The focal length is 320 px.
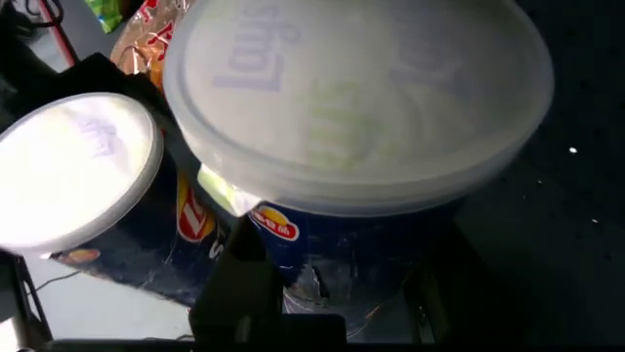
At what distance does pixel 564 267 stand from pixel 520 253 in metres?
0.033

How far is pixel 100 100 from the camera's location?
12.4 cm

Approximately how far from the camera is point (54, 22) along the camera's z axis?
57.0cm

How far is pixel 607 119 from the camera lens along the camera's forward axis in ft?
0.676

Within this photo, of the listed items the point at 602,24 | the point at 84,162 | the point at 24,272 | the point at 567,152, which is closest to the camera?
the point at 84,162

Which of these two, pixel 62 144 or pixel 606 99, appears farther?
pixel 606 99

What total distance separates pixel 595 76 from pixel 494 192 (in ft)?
0.449

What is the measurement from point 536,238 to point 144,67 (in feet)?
1.427

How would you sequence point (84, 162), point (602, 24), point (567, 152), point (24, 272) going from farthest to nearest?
point (24, 272), point (567, 152), point (602, 24), point (84, 162)

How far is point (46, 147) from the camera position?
115mm

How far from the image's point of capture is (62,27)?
1.840ft

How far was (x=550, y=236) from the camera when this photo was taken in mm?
282

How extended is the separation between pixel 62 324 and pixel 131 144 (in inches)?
20.78

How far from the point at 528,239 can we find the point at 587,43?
0.554 ft

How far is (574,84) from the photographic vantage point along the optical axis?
0.681 ft

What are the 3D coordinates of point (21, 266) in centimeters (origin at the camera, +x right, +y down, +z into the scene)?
(-46.3, 14.5, 51.5)

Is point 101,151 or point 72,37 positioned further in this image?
point 72,37

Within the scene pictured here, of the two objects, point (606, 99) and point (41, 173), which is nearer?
point (41, 173)

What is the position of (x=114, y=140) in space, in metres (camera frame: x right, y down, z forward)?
(-0.068, -0.013, 0.112)

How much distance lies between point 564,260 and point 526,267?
3.1 centimetres

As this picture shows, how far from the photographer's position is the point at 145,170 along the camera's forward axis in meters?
0.107

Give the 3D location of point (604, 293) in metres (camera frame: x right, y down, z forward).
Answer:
(0.236, 0.094, 0.257)

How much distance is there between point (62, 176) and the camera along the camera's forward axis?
10.8 cm
